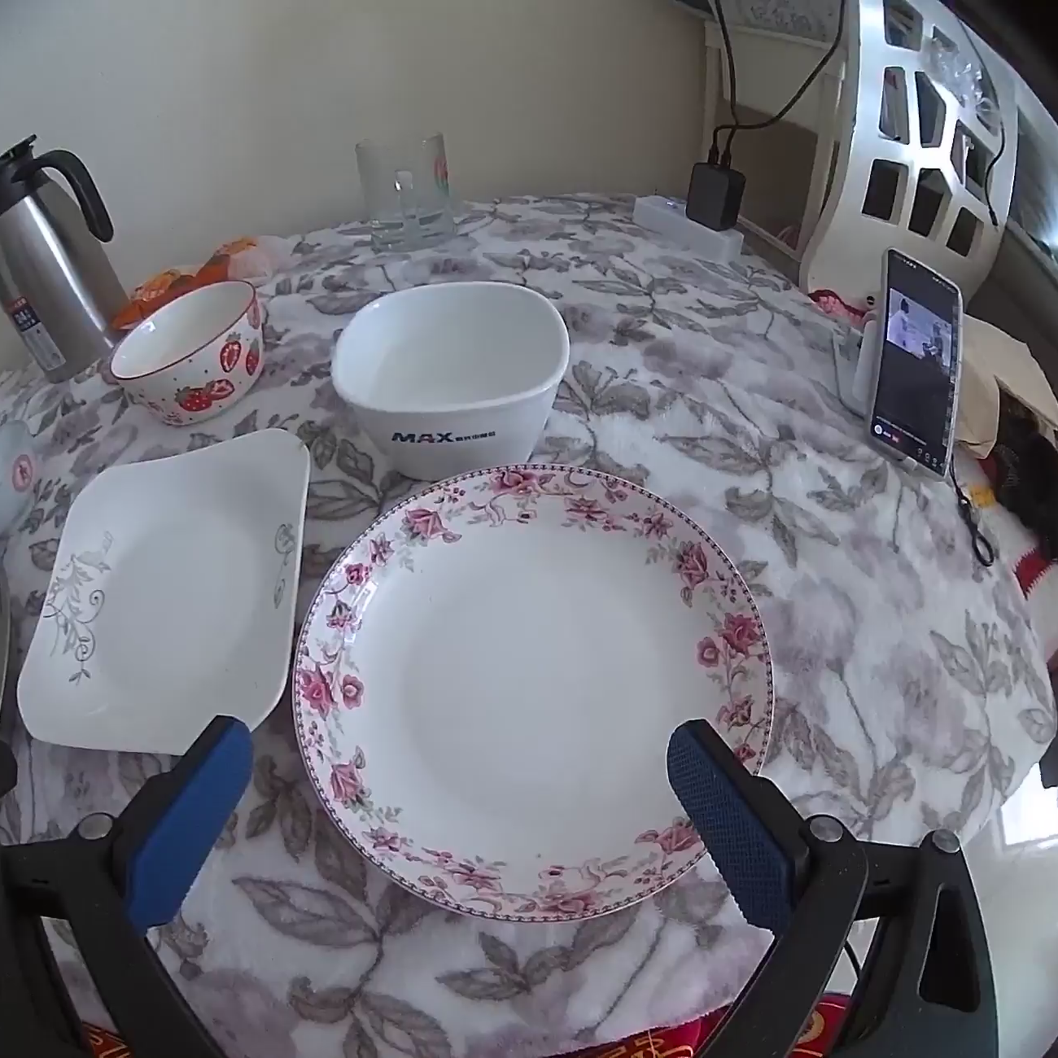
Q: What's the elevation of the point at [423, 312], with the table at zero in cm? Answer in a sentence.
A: Its height is 4.7cm.
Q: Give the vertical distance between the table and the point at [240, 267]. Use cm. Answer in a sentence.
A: Its height is 3.0cm.
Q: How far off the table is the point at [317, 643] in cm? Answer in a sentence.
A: It's 2.3cm up.
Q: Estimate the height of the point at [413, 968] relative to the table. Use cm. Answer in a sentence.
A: It's 0.0cm up.
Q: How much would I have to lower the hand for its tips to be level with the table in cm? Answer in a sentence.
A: The drop is 6.1cm.
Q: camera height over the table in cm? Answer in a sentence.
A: It's 19.1cm up.
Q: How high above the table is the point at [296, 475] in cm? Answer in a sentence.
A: It's 2.4cm up.
